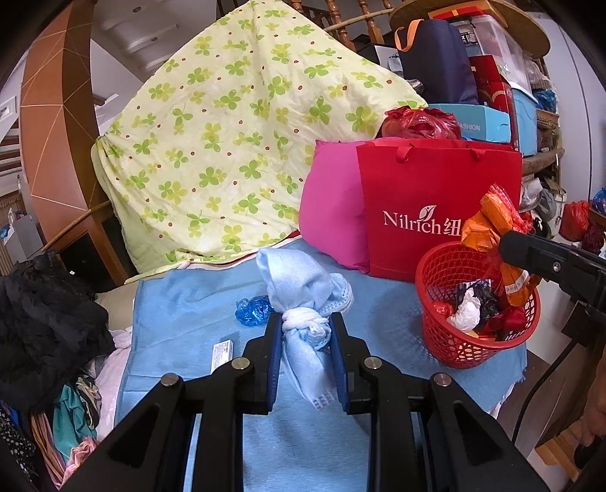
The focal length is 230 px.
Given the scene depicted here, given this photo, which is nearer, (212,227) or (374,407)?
(374,407)

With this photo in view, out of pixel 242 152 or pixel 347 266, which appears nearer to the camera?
pixel 347 266

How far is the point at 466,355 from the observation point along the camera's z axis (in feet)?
0.870

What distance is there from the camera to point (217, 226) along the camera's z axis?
962 millimetres

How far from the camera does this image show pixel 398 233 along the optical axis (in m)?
0.462

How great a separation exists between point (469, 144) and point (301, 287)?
50.5cm

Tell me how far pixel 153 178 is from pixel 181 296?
0.617 metres

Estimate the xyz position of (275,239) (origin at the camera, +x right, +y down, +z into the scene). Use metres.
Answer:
(-0.112, -0.085, 0.981)

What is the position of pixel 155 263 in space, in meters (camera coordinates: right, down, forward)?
(-0.751, 0.021, 1.017)

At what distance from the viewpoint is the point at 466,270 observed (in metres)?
0.392

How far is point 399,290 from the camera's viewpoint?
0.517 meters

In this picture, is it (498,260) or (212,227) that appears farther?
(212,227)

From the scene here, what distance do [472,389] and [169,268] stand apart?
0.977 meters

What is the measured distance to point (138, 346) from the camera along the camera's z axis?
0.555 metres

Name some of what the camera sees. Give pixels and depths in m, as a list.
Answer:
- red basket (447, 341): 0.281 m
- clover-print sheet (235, 140): 0.952 m
- small white label (222, 350): 0.468 m
- crumpled blue plastic scrap (252, 310): 0.507 m
- counter (182, 303): 0.678 m
- pink cushion (330, 212): 0.627 m

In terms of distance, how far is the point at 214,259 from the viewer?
2.899ft

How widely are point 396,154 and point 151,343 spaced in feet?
2.555

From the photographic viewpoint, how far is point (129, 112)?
29.05 inches
